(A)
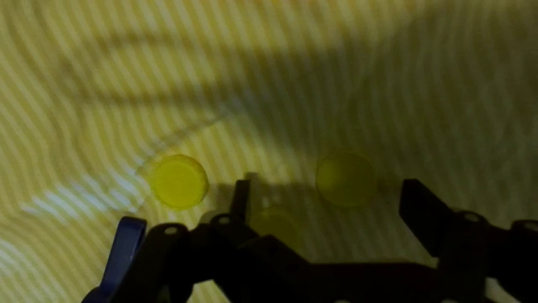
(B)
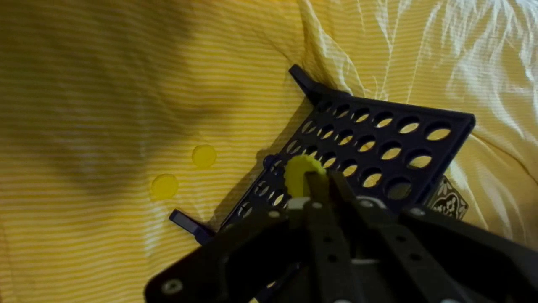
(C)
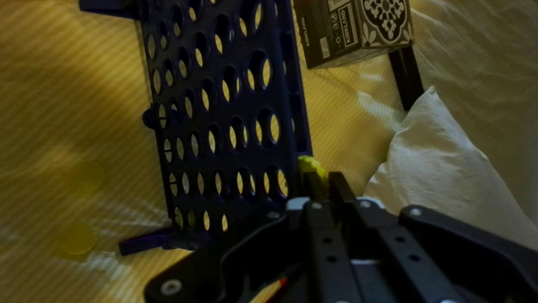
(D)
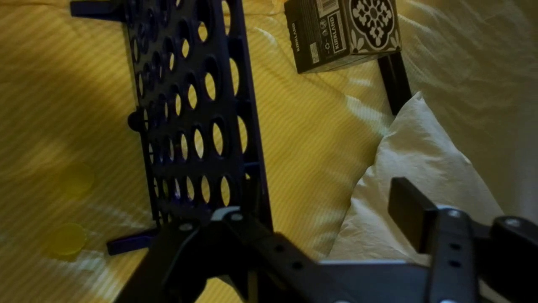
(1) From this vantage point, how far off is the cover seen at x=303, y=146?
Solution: 50.6 centimeters
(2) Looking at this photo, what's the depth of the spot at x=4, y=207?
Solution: 28.5 centimeters
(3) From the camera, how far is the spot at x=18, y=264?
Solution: 28.7 centimeters
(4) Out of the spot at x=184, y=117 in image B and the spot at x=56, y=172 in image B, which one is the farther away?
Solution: the spot at x=184, y=117 in image B
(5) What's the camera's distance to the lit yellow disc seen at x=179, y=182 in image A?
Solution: 17.5 centimeters
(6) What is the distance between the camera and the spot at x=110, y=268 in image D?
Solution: 33.5 centimeters
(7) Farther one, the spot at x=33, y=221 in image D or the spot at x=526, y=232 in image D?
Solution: the spot at x=33, y=221 in image D
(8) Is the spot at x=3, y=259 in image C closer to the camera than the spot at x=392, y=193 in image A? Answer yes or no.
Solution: no
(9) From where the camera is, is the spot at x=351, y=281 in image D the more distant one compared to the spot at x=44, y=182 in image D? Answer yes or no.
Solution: no
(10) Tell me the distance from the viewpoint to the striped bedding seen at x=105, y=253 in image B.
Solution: 36.3 centimeters
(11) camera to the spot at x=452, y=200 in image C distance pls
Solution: 46.4 centimeters
